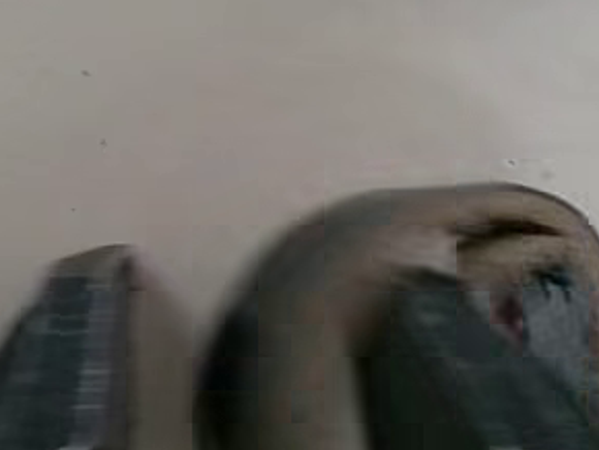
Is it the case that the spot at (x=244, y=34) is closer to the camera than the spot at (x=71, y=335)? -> No
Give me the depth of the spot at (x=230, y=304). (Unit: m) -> 0.103
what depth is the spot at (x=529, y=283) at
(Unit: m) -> 0.108
